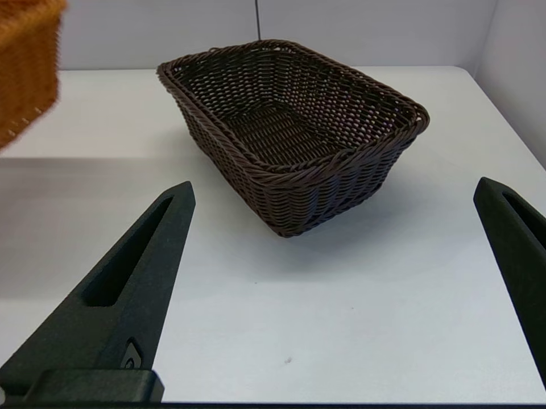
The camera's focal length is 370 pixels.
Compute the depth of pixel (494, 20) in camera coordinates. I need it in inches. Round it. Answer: 24 inches
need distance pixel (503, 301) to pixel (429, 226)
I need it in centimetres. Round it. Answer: 10 centimetres
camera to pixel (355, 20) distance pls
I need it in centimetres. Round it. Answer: 65 centimetres
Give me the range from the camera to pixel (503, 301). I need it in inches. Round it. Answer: 11 inches
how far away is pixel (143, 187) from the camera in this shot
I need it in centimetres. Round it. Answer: 45 centimetres
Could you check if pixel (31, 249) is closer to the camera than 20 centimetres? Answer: no
